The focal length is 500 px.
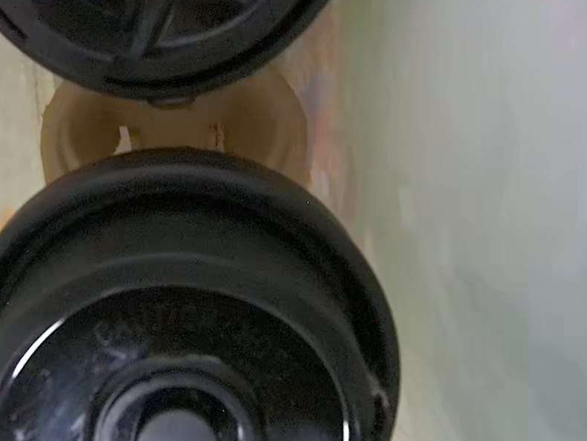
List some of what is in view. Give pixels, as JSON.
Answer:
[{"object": "brown holder", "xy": [76, 135]}]

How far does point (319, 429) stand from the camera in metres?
0.086

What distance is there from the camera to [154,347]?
7.6 centimetres

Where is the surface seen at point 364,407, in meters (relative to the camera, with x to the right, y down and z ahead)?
(0.010, 0.027, 0.088)

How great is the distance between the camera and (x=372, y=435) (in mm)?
90

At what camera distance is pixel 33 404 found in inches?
2.84

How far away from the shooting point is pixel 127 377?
0.250 ft

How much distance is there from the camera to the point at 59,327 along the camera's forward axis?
7.0cm

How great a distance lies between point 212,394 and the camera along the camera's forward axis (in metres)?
0.080

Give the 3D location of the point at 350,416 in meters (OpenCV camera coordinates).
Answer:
(0.008, 0.028, 0.087)

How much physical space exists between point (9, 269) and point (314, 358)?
0.173 ft

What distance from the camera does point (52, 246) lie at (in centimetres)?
7.8
